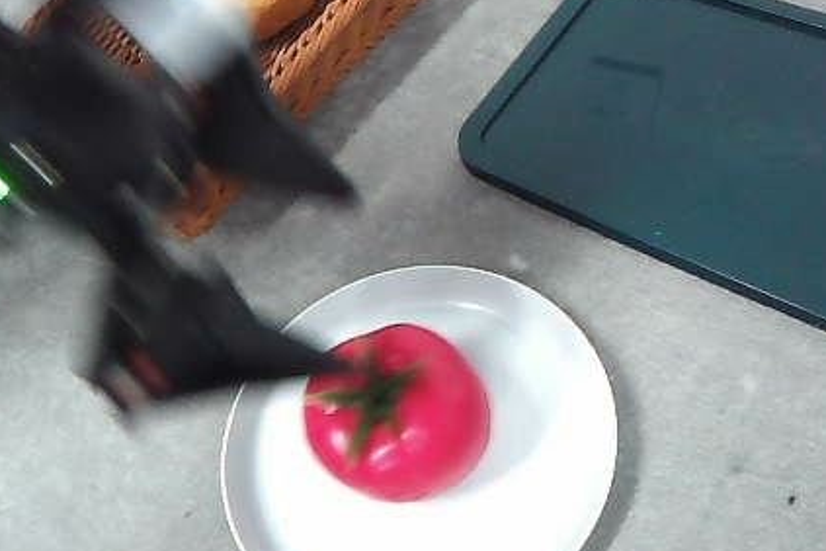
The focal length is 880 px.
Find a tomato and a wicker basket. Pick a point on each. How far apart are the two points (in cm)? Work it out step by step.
Tomato: at (399, 426), depth ≈ 36.5 cm
Wicker basket: at (307, 59), depth ≈ 46.1 cm
Offset in the image plane ≈ 19.3 cm
Depth offset = 46.1 − 36.5 = 9.6 cm
Distance = √(offset in the image plane² + depth offset²) = √(19.3² + 9.6²) = 21.6 cm
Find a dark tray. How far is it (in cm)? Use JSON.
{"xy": [772, 147], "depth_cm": 43.2}
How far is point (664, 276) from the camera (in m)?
0.423
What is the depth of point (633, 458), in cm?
38.9
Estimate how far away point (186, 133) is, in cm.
30.1
